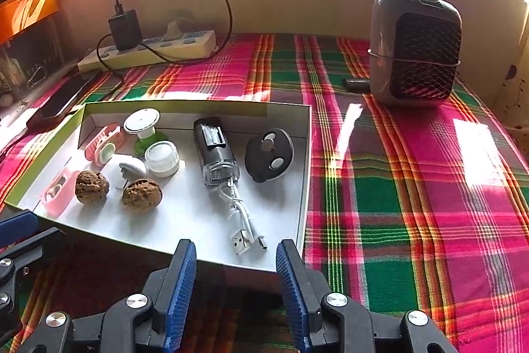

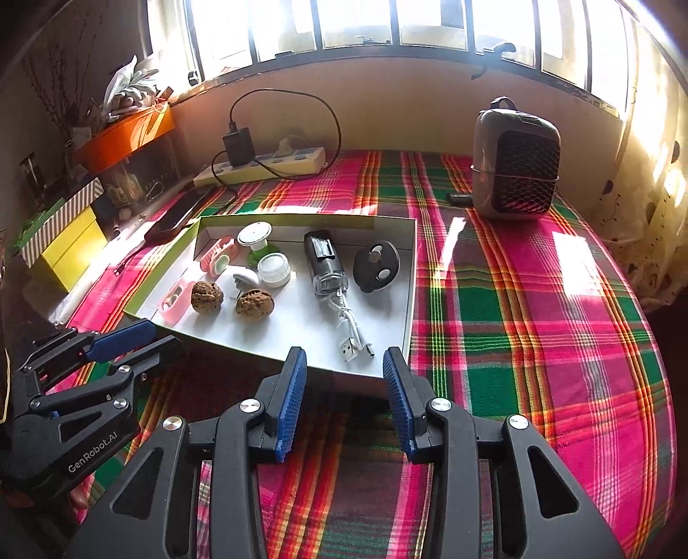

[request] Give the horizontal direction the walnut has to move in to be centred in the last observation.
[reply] right
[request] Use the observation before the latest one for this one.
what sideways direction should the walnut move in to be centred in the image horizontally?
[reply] right
